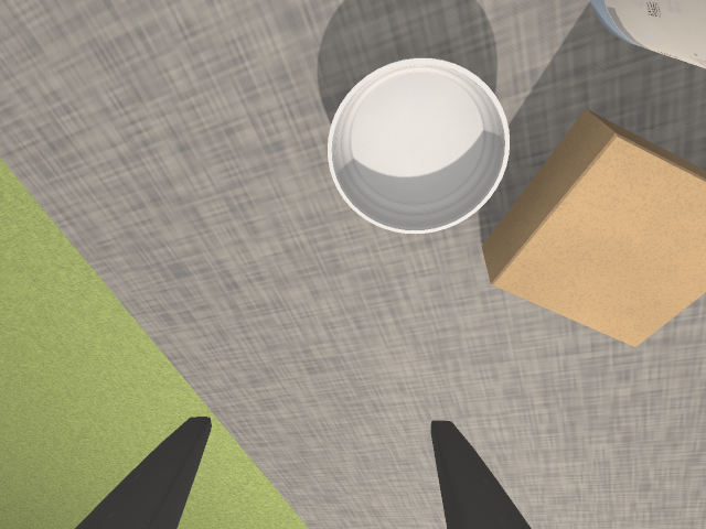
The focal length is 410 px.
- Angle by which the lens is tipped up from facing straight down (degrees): 36 degrees
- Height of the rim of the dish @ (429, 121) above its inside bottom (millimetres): 16 millimetres
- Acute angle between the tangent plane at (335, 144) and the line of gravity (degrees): 16 degrees
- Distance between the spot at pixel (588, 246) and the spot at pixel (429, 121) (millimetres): 84 millimetres
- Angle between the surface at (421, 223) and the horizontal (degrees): 77 degrees
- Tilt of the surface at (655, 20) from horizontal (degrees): 90 degrees
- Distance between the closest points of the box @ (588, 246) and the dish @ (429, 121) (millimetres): 20 millimetres
